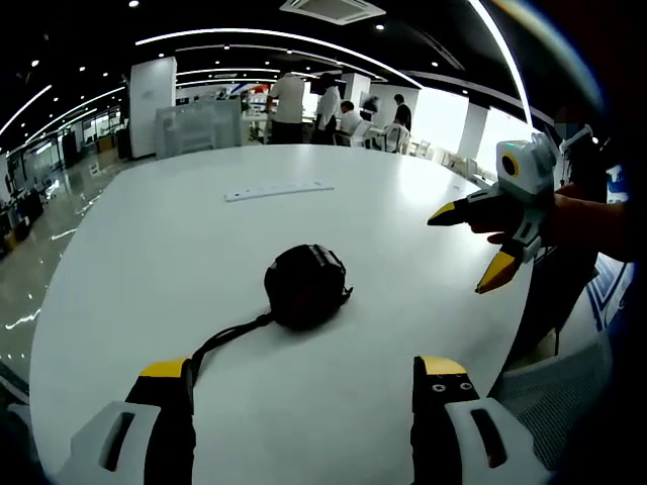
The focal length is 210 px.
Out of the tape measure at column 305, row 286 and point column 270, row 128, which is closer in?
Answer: Should be the tape measure at column 305, row 286.
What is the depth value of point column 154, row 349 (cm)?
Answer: I'd estimate 18.0cm.
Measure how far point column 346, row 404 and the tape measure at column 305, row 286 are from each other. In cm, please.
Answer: Looks like 12.7cm.
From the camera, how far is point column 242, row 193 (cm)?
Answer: That's 48.6cm.
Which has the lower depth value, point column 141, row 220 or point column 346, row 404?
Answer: Point column 346, row 404, I think.
